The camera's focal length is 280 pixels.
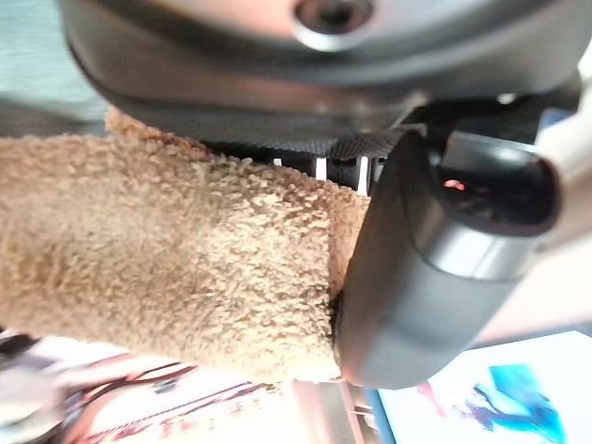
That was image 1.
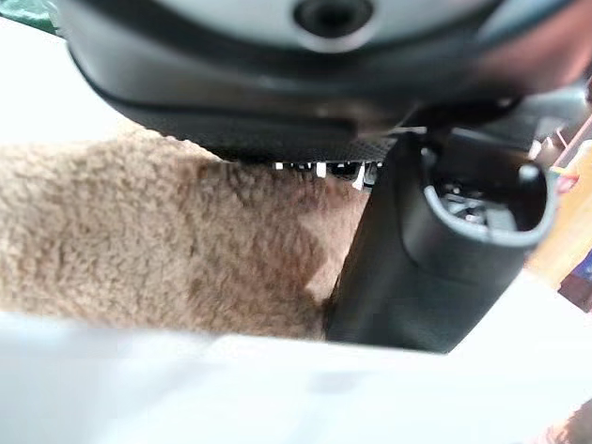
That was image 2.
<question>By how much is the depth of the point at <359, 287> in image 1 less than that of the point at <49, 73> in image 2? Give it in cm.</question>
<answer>8.2</answer>
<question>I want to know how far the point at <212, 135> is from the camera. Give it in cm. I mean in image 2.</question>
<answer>6.4</answer>
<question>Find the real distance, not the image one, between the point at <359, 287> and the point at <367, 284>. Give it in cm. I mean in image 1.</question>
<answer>0.3</answer>
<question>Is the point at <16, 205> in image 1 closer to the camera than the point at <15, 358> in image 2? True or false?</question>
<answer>False</answer>
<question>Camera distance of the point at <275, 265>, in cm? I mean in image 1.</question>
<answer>8.4</answer>
